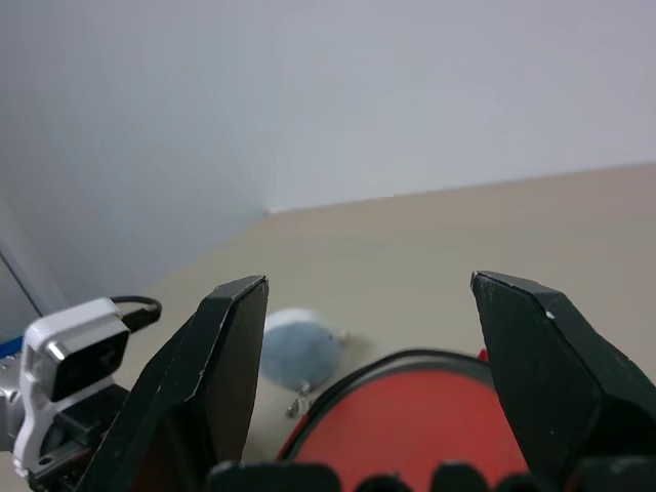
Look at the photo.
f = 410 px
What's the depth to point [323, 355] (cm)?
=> Point [323, 355] appears at a camera distance of 34.0 cm.
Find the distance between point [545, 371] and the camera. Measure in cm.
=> Measured from the camera, point [545, 371] is 6.9 cm away.
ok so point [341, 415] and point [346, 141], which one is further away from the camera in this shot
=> Between point [341, 415] and point [346, 141], the one lying at greater depth is point [346, 141].
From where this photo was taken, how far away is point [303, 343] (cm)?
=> The range from the camera to point [303, 343] is 33.3 cm.
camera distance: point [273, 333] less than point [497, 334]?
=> no
